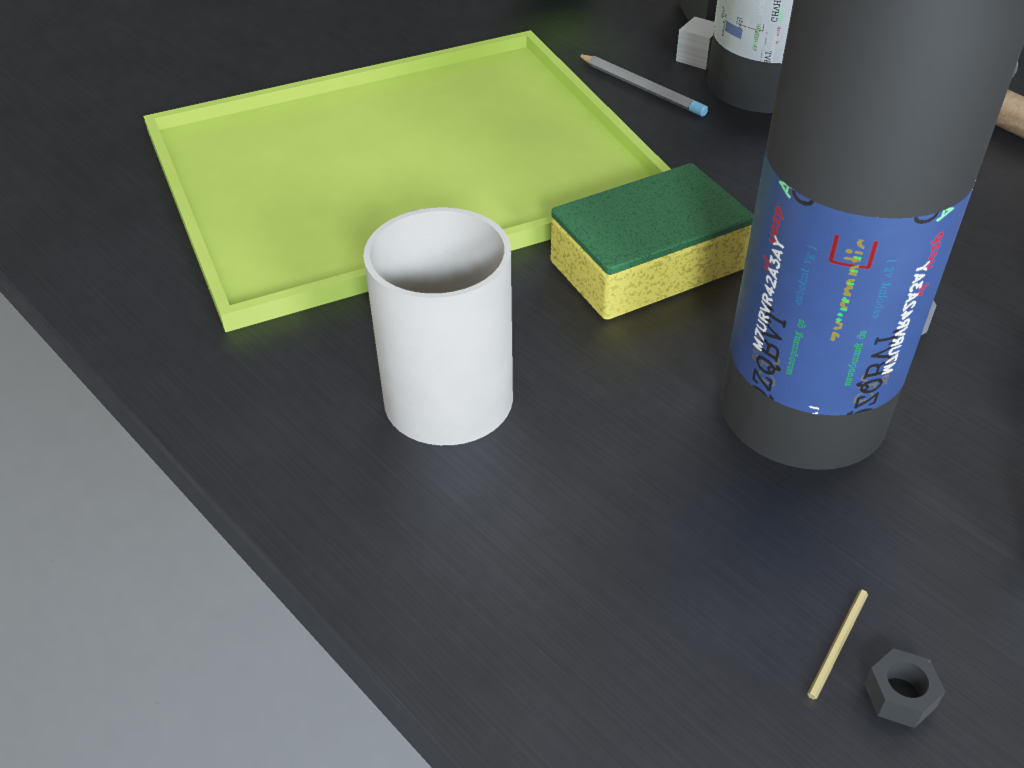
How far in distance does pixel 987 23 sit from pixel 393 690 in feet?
1.135

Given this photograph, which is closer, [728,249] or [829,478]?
[829,478]

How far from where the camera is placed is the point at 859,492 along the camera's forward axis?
521mm

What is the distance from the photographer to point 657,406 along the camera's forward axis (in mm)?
565

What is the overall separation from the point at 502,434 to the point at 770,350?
145 millimetres

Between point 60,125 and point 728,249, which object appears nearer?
point 728,249

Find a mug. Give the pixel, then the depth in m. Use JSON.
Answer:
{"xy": [442, 333], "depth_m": 0.492}

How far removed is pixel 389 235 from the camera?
1.705 feet

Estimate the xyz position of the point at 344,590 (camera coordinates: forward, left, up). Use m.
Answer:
(0.484, 0.077, -0.095)

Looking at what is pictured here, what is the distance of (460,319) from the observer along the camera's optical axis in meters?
0.488

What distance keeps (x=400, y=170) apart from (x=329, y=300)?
0.140m

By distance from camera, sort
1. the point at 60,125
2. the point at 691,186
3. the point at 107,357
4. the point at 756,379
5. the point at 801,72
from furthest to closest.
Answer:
1. the point at 60,125
2. the point at 691,186
3. the point at 107,357
4. the point at 756,379
5. the point at 801,72

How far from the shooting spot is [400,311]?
0.488 metres

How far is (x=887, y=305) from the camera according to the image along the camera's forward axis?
0.456 metres

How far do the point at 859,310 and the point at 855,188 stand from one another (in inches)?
2.46

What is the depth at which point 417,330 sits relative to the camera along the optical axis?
0.492 meters

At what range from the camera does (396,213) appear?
2.258 ft

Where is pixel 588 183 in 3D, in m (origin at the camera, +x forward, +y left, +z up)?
(0.710, -0.052, 0.136)
